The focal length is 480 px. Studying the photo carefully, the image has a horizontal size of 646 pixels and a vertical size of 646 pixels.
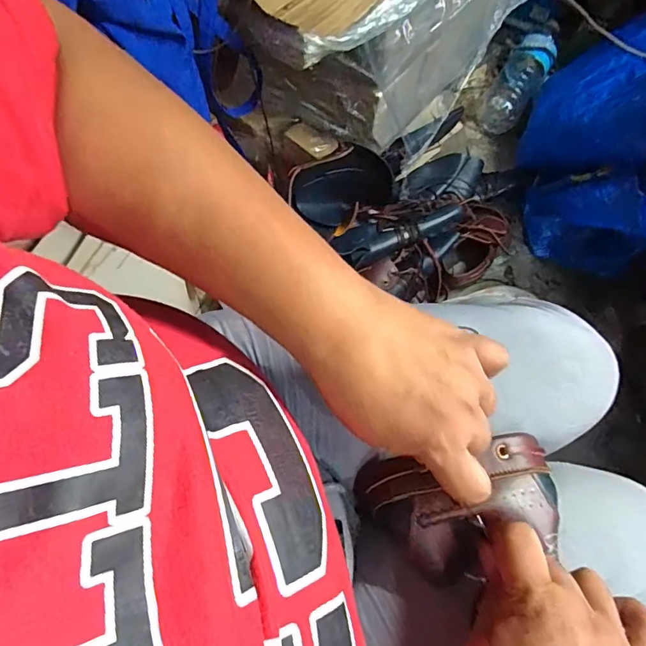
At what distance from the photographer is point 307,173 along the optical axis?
0.641m

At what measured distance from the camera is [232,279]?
234 millimetres

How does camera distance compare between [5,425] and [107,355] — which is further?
[107,355]

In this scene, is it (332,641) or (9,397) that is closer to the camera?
(9,397)

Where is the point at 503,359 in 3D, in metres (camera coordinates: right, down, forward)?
(0.103, 0.021, 0.272)

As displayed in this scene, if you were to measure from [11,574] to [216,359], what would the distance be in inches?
5.46

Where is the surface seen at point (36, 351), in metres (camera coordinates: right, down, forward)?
(-0.086, 0.009, 0.142)

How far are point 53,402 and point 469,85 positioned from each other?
39.37 inches

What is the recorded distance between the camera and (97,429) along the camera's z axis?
0.144 meters

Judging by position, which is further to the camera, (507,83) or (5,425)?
(507,83)

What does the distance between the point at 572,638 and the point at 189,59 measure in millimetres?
476

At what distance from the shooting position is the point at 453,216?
0.709 metres

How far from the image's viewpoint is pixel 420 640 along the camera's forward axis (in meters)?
0.288

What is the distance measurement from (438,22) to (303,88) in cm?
18.9

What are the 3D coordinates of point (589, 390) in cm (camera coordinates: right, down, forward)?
(19.1, 4.8, 34.0)

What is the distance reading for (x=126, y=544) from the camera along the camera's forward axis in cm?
14.2

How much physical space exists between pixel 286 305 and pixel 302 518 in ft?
0.327

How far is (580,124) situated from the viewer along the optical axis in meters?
0.704

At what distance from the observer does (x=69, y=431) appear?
0.139m

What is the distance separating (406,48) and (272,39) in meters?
0.162

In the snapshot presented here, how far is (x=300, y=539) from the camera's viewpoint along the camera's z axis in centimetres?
21.2

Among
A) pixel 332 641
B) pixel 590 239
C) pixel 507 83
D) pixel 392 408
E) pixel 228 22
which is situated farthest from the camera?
pixel 507 83

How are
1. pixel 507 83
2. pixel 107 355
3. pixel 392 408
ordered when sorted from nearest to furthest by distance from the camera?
pixel 107 355 → pixel 392 408 → pixel 507 83
